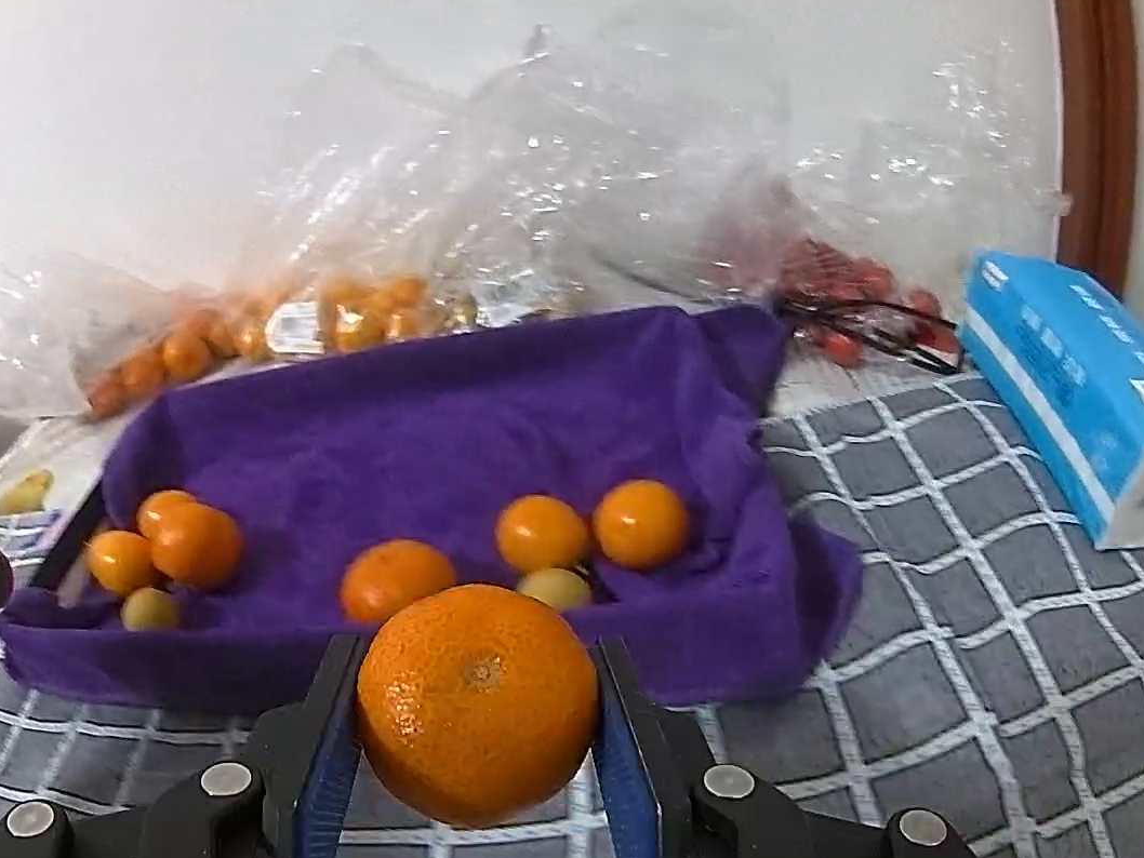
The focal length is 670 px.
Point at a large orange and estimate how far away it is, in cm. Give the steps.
Position in the image: (474, 683)
Opposite edges: (368, 758), (583, 648)
Size in the image = sqrt((583 - 368)^2 + (758 - 648)^2) = 242 px
Real size: about 3.8 cm
Depth = focal length * real size / size in the image = 670 * 3.8 / 242 = 10.5 cm
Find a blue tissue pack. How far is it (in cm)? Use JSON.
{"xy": [1026, 336], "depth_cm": 22.0}
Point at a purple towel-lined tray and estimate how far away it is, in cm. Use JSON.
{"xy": [330, 458], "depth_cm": 35.2}
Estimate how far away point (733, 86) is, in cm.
25.3
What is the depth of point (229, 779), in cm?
7.5
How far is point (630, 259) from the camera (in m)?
0.360
